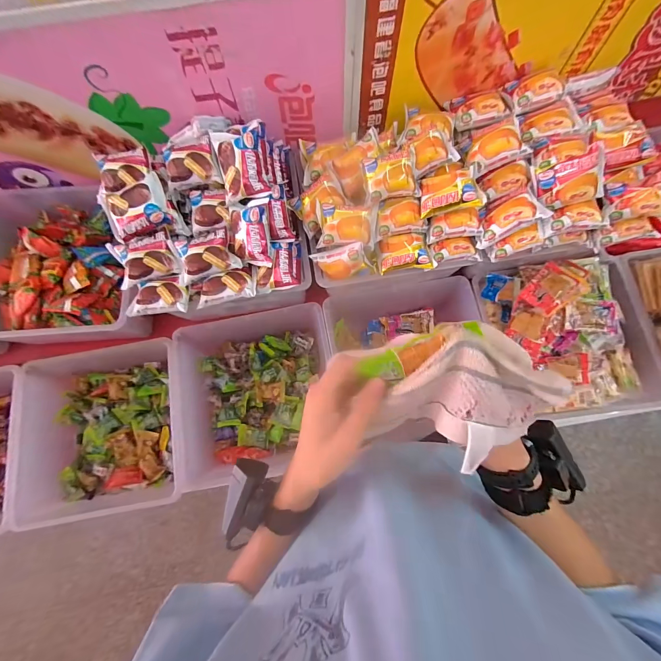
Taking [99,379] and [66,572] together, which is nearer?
[99,379]

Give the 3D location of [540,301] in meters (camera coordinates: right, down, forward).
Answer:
(0.363, -0.050, 0.555)

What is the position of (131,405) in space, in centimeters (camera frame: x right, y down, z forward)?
(-41.1, 15.6, 66.4)

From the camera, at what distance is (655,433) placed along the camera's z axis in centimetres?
140.1

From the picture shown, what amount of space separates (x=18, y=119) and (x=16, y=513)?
63.2 cm

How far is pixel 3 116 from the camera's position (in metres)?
0.465

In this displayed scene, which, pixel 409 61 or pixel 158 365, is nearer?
pixel 409 61

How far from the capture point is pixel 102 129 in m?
0.510

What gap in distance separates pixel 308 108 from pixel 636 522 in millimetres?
1866

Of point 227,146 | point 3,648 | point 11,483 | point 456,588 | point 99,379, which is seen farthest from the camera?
point 3,648

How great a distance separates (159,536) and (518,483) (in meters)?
1.465

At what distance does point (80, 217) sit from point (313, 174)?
46.5cm

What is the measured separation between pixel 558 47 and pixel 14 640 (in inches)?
86.49

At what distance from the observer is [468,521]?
0.299 metres

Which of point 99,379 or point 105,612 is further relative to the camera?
point 105,612

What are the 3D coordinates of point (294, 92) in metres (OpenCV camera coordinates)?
(-0.058, -0.377, 0.509)

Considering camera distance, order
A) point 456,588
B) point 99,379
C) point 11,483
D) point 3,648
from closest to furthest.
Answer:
point 456,588, point 11,483, point 99,379, point 3,648

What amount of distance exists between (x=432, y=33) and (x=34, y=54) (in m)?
0.530

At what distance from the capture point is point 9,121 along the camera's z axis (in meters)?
0.476

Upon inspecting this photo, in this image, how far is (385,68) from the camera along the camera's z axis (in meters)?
0.501

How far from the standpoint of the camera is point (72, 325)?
1.853 feet

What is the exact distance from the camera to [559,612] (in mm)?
212

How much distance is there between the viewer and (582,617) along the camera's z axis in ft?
0.703
